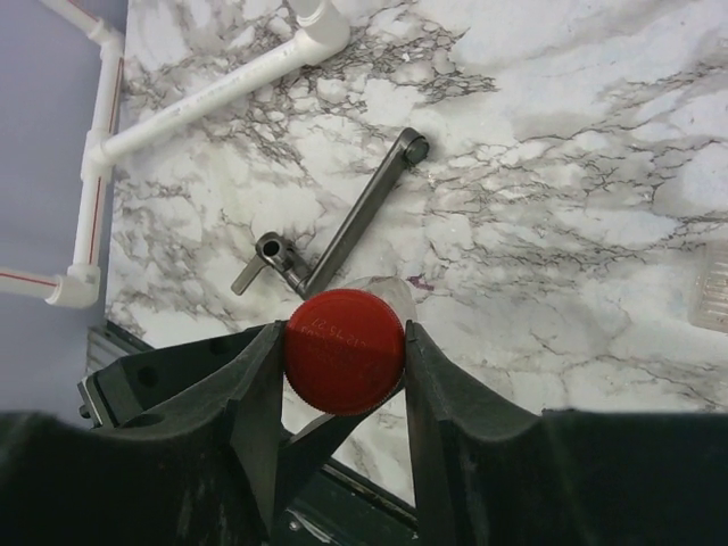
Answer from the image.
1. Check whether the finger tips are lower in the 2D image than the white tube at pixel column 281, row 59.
Yes
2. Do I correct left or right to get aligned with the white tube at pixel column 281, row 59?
Left
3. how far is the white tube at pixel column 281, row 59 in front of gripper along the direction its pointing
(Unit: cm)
35.5 centimetres
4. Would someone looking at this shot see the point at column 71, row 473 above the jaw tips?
No
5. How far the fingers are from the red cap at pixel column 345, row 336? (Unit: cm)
1.5 centimetres
